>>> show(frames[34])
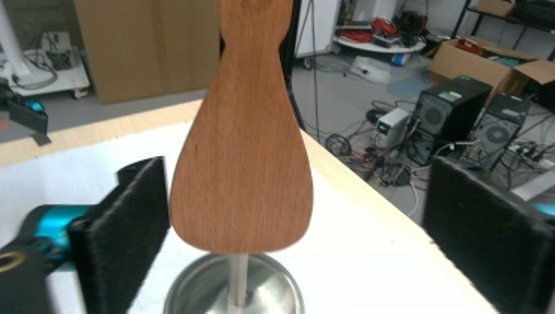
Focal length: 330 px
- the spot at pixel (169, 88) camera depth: 2.0 m.
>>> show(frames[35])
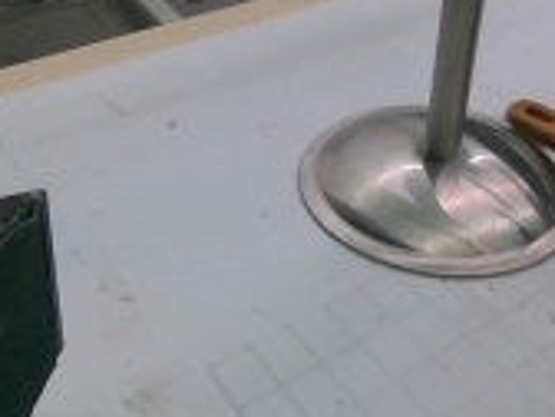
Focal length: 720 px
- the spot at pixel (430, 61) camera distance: 0.5 m.
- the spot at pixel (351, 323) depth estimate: 0.3 m.
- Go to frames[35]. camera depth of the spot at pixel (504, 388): 0.3 m.
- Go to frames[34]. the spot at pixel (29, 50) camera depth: 2.1 m.
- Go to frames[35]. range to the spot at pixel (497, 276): 0.3 m.
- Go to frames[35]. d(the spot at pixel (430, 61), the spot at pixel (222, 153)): 0.2 m.
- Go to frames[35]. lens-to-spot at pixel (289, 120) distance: 0.4 m.
